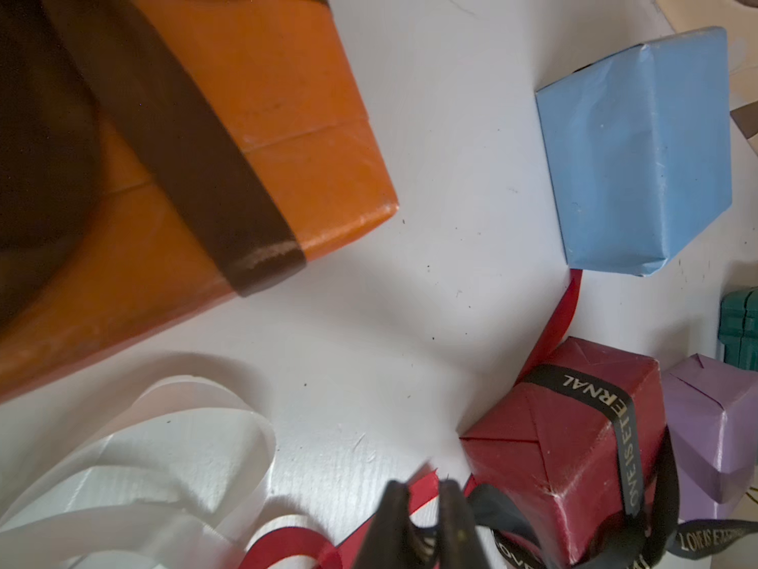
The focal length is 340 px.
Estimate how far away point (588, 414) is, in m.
0.220
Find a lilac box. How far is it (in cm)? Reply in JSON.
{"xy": [714, 395], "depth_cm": 34.8}
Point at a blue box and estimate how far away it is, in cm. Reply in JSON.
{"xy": [636, 115], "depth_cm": 21.0}
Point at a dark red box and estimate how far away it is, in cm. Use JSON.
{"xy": [538, 446], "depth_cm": 21.3}
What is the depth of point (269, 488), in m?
0.174
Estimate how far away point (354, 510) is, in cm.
20.2
